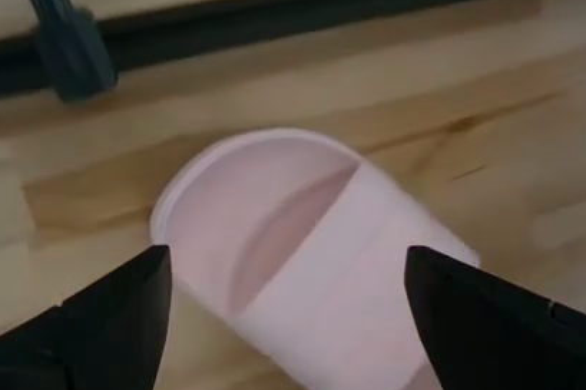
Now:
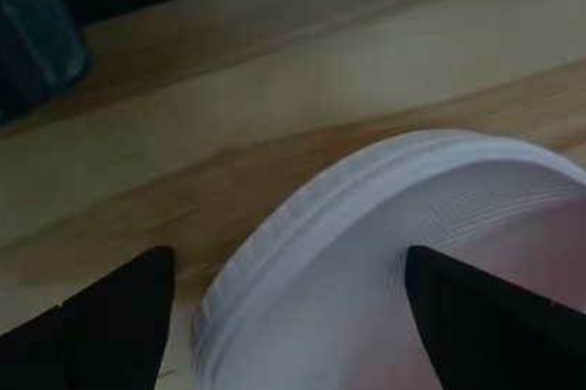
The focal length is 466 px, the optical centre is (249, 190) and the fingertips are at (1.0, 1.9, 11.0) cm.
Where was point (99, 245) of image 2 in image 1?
[110, 180]
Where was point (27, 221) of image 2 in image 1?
[77, 164]
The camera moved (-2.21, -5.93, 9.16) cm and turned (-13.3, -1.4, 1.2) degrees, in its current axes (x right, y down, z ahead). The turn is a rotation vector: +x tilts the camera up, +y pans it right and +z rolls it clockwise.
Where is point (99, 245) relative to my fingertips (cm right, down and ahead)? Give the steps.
In image 1: (110, 180)
Lens distortion: small
Without the rotation = (110, 180) rotated by (13.3, 1.4, -1.2) degrees = (117, 73)
Disparity in y = 73 - 245 = -172 px
Pixels from centre = 73 - 190 = -117 px
Depth = (focal length * move down - pixels from centre * move ahead) / disparity = (466 * (-5.93) - (-117) * 9.16) / (-172) = (-2763.38 - (-1071.72)) / (-172) = -1691.66 / (-172) = 9.8 cm
Right of the camera = (x - centre x) * depth / focal length = (99 - 249) * 9.8 / 466 = -3.2 cm
Down from the camera = (y - centre y) * depth / focal length = (245 - 190) * 9.8 / 466 = 1.2 cm
Offset = (right, down, depth) - fingertips = (-3.2, 1.2, 9.8) - (1.0, 1.9, 11.0) = (-4.2, -0.7, -1.2) cm
Between the fingers? maybe
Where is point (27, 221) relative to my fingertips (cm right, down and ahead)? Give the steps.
In image 1: (77, 164)
Lens distortion: small
Without the rotation = (77, 164) rotated by (13.3, 1.4, -1.2) degrees = (82, 56)
Disparity in y = 56 - 221 = -165 px
Pixels from centre = 56 - 190 = -134 px
Depth = (focal length * move down - pixels from centre * move ahead) / disparity = (466 * (-5.93) - (-134) * 9.16) / (-165) = (-2763.38 - (-1227.44)) / (-165) = -1535.94 / (-165) = 9.3 cm
Right of the camera = (x - centre x) * depth / focal length = (27 - 249) * 9.3 / 466 = -4.4 cm
Down from the camera = (y - centre y) * depth / focal length = (221 - 190) * 9.3 / 466 = 0.6 cm
Offset = (right, down, depth) - fingertips = (-4.4, 0.6, 9.3) - (1.0, 1.9, 11.0) = (-5.4, -1.3, -1.7) cm
Between the fingers? no
